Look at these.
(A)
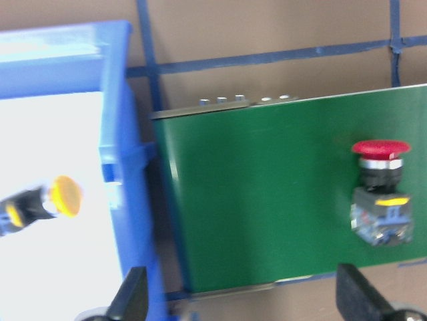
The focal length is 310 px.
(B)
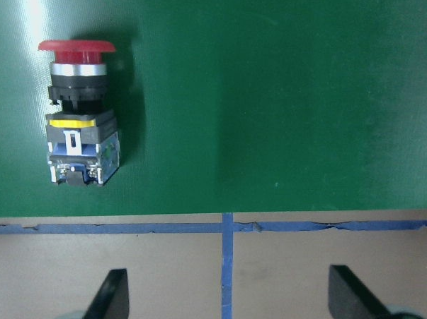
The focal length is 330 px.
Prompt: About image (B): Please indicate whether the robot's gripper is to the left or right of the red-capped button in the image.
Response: Right

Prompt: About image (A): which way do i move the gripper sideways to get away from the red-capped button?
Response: Left

